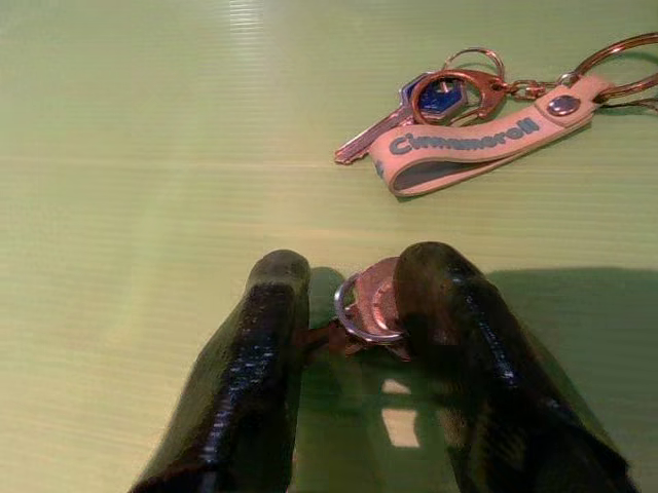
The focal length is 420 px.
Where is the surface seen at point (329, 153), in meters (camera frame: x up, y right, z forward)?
(0.030, 0.000, 0.139)

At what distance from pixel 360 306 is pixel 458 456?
0.036 m

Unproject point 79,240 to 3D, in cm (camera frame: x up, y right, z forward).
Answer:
(0.1, -8.5, 14.1)

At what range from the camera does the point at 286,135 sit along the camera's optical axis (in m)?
0.147

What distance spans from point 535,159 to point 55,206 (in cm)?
16.4

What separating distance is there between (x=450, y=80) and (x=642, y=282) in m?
0.077

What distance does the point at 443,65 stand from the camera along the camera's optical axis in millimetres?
144

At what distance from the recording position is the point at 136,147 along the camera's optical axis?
0.159 meters

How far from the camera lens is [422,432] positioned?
0.309 feet

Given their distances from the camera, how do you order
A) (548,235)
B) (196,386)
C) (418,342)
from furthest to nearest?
(548,235)
(418,342)
(196,386)

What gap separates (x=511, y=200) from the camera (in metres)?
0.117

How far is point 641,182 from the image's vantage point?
11.3 centimetres

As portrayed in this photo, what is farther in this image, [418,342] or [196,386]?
[418,342]

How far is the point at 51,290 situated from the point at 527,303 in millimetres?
142

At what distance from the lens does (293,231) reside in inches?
5.01

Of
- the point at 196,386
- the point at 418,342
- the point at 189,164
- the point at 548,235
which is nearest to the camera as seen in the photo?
the point at 196,386

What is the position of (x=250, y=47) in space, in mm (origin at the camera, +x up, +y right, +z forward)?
(82, -33, 174)

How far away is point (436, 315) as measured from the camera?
0.076m

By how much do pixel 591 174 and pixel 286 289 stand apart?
3.73 inches

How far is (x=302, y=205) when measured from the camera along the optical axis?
13.1 cm

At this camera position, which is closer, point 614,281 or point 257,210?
point 614,281

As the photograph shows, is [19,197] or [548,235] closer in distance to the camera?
[548,235]

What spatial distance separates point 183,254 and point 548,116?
11.6 centimetres
